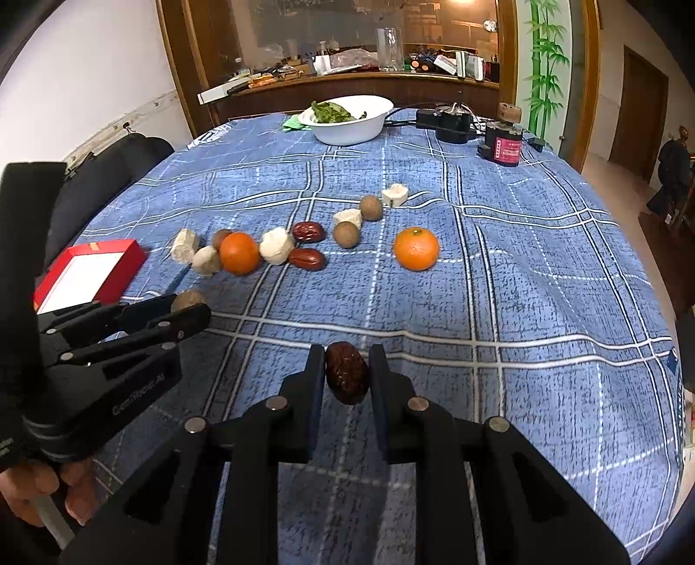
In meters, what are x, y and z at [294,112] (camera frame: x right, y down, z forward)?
(-0.162, -0.566, 0.728)

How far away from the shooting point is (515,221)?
0.209 metres

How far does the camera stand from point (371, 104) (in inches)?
14.19

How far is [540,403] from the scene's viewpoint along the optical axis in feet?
0.349

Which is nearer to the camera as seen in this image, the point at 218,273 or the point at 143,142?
the point at 218,273

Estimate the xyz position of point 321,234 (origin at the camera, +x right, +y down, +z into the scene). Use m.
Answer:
(-0.019, -0.041, 0.210)

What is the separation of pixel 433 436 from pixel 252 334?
0.133m

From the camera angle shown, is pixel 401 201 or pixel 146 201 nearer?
pixel 401 201

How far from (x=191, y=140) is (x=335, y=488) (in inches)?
68.68

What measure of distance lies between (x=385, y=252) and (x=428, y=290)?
0.046 metres

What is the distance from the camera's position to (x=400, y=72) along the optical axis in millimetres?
526

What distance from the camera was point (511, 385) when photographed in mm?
118

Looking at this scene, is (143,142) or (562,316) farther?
(143,142)

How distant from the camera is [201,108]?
3.373ft

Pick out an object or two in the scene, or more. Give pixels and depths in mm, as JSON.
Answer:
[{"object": "wrinkly dark red date", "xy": [347, 377], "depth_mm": 105}, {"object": "smaller orange", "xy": [416, 248], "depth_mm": 168}]

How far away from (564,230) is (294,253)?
0.252 m

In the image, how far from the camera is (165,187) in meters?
0.389

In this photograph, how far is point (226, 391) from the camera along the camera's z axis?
0.455 ft
